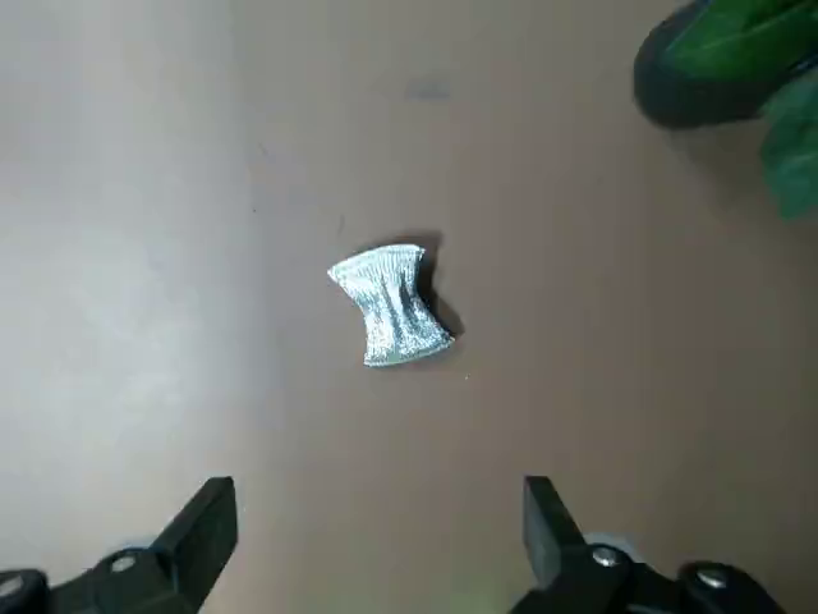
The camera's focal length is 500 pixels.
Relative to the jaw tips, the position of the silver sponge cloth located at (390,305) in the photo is higher.
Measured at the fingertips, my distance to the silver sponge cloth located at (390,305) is 0.33 m.
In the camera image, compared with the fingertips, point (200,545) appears lower.
